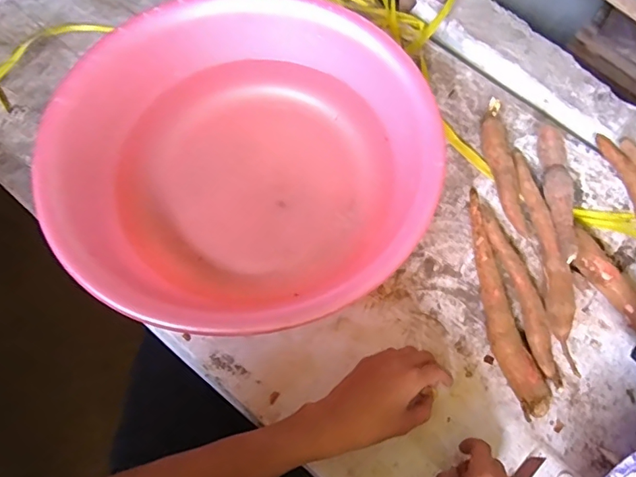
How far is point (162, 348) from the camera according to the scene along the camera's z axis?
60.5 centimetres

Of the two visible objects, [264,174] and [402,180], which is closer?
[402,180]

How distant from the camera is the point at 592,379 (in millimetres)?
527

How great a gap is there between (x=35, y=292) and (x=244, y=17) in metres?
0.962

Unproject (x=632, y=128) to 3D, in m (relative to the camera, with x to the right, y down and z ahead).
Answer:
(0.431, -0.151, 0.643)

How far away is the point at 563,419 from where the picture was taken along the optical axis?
51.2 centimetres

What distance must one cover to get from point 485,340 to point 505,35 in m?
0.461

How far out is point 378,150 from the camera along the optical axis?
1.986 feet

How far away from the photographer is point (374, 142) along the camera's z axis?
609 mm

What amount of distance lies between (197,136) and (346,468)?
17.00 inches

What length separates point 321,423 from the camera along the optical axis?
440mm

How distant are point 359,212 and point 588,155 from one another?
32.8cm

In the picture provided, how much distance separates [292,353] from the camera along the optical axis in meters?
0.555

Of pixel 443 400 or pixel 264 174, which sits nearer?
pixel 443 400

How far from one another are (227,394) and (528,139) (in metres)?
0.511

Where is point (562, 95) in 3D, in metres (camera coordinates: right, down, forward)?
(0.344, -0.200, 0.671)

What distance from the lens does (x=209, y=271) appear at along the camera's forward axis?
1.934 ft

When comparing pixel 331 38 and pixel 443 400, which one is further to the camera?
pixel 331 38

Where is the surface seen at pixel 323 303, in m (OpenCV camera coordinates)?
(0.006, 0.061, 0.459)

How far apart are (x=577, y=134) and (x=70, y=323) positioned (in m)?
1.203

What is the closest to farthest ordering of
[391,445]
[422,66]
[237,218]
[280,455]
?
[280,455], [391,445], [237,218], [422,66]

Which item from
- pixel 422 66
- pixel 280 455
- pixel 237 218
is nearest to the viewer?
pixel 280 455

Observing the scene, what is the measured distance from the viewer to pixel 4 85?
0.727 m
